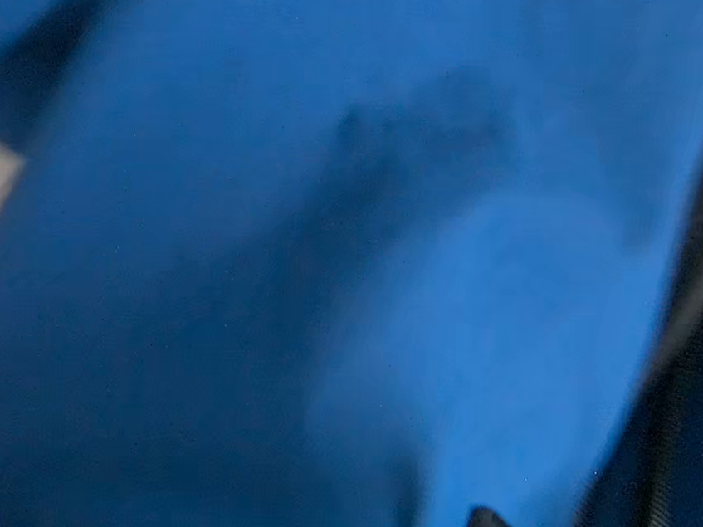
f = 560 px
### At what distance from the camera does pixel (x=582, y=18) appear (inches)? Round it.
4

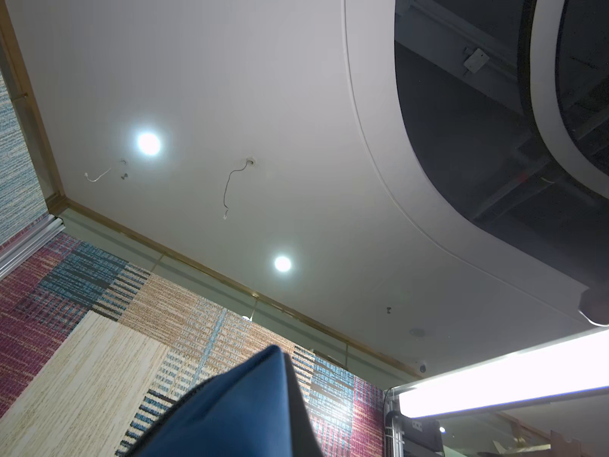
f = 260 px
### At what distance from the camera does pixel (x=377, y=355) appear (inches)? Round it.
118

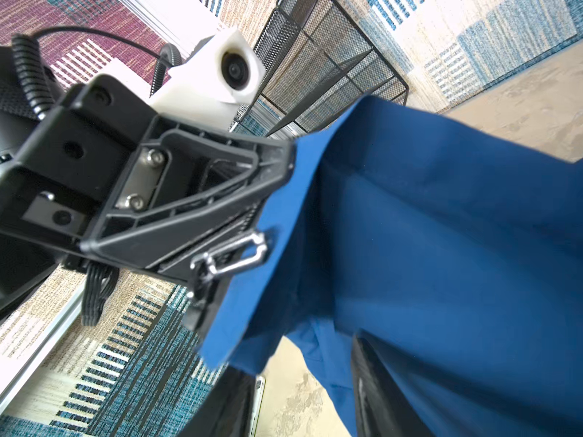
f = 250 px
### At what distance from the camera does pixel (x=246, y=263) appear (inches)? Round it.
3

